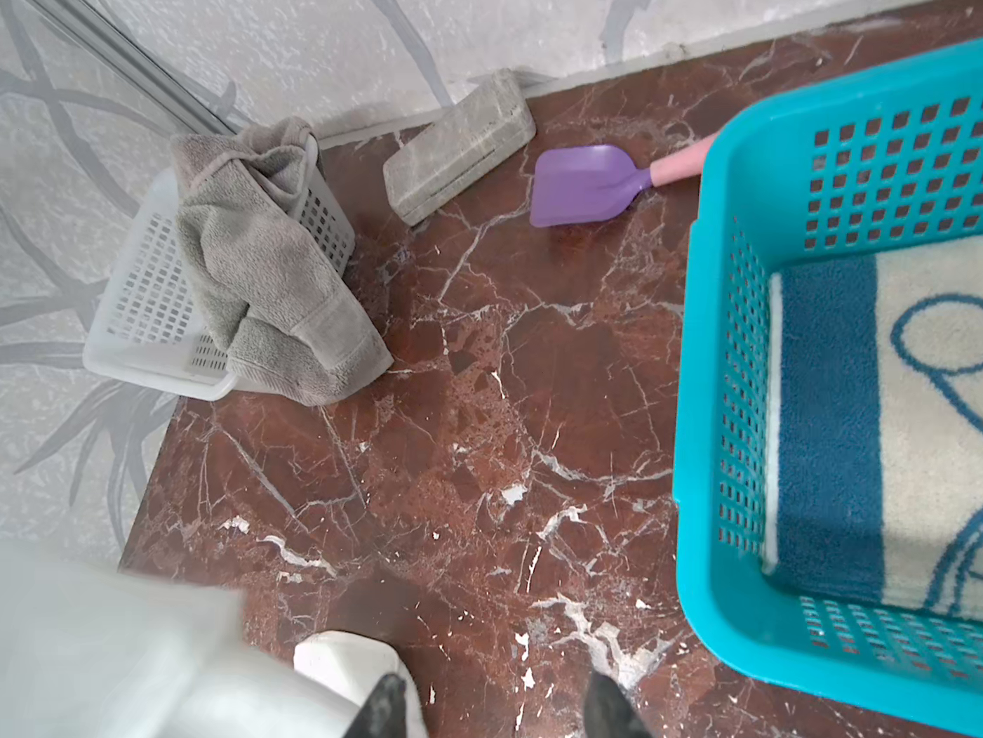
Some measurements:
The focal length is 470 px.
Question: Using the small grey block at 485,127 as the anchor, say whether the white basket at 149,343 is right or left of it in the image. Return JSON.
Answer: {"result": "left"}

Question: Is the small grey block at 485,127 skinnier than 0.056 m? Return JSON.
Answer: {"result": false}

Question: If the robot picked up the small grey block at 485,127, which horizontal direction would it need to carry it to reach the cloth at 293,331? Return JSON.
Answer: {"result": "left"}

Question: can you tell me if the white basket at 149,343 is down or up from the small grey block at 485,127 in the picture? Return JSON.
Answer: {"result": "down"}

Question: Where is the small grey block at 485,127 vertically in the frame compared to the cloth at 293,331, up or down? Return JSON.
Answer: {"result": "up"}

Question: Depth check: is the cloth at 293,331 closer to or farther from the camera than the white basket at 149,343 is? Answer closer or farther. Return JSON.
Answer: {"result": "closer"}

